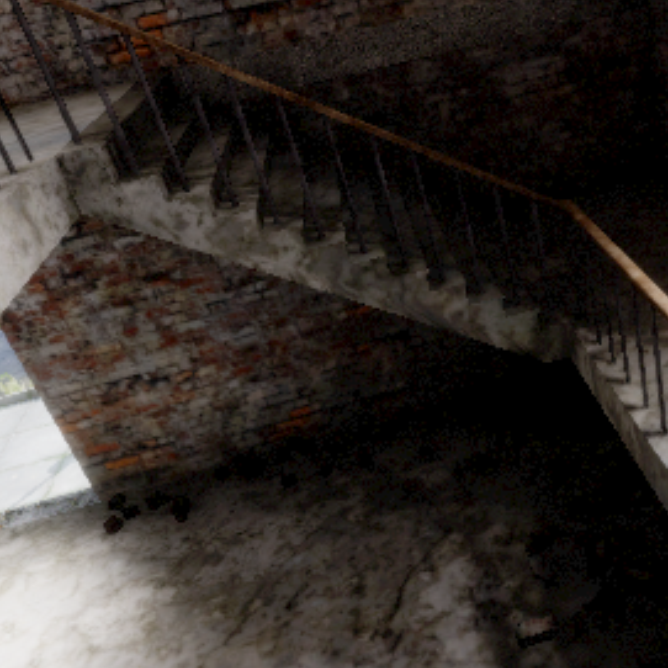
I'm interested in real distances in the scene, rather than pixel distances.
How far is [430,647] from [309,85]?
430 cm

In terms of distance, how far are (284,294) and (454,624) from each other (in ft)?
10.6

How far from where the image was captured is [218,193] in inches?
185

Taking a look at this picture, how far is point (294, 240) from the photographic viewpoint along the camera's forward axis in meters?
4.46

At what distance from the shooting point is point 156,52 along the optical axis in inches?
250

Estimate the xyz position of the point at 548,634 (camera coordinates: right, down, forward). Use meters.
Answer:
(1.40, 1.96, 4.89)

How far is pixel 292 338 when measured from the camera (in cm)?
739

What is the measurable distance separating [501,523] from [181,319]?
3.28m

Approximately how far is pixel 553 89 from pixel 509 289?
7.80 feet

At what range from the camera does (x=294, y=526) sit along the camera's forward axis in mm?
6824

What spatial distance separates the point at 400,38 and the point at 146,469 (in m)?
4.54

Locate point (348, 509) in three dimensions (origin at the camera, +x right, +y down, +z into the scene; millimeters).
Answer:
(176, 1489, 6790)

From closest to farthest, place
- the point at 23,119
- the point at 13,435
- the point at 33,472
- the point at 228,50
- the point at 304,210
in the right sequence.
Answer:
the point at 304,210 < the point at 23,119 < the point at 228,50 < the point at 33,472 < the point at 13,435

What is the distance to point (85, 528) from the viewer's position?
25.5ft

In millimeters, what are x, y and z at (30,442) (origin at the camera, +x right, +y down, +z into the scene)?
(-4071, 1553, 12353)

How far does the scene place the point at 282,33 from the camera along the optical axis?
20.6ft

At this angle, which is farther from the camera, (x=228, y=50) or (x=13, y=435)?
(x=13, y=435)

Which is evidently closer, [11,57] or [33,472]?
[11,57]

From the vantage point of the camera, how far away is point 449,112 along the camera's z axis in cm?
652

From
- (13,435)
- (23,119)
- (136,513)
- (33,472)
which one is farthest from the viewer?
(13,435)

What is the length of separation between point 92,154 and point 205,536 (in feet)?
12.6

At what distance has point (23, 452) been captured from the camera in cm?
1215

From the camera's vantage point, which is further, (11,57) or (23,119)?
(11,57)
